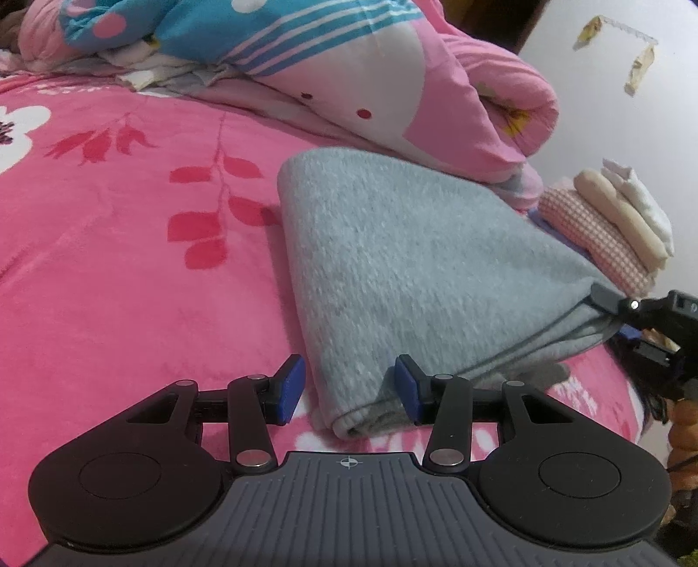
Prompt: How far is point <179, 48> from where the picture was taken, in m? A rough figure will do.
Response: 0.39 meters

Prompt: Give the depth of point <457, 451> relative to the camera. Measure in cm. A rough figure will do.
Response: 6 centimeters

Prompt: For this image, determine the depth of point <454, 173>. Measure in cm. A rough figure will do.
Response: 55 centimeters

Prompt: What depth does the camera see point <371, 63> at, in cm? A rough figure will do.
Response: 38 centimeters

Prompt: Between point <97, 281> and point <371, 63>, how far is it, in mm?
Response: 420 millimeters

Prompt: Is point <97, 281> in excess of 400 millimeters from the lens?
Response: No

